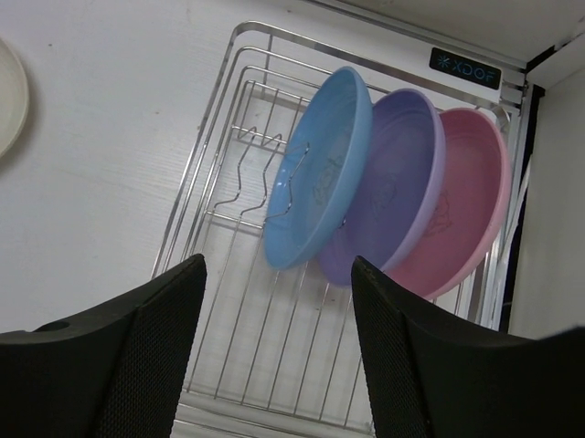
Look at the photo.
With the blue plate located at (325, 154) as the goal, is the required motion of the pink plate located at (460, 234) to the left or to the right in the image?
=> left
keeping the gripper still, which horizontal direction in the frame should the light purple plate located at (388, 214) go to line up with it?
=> left
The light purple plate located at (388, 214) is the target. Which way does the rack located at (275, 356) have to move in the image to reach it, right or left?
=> right
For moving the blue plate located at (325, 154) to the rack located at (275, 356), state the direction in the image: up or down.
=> down
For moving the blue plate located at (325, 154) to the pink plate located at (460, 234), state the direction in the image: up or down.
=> down
